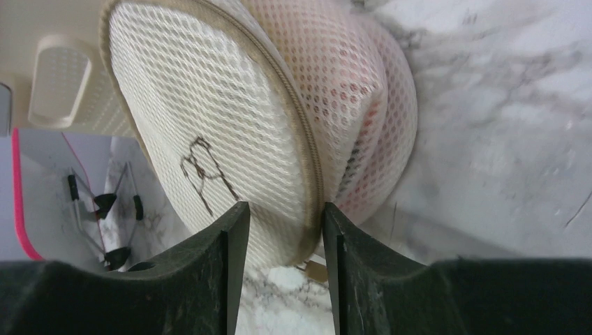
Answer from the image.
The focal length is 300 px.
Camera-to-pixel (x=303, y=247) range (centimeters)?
approximately 14.6 cm
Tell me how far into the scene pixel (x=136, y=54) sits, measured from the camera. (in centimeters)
approximately 14.5 cm
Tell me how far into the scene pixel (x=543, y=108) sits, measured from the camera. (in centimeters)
approximately 13.2 cm
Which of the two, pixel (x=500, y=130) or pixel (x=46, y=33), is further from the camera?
pixel (x=46, y=33)
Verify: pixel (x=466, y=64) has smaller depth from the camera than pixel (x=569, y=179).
no
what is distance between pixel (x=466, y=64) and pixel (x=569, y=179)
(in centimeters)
approximately 7.2 cm
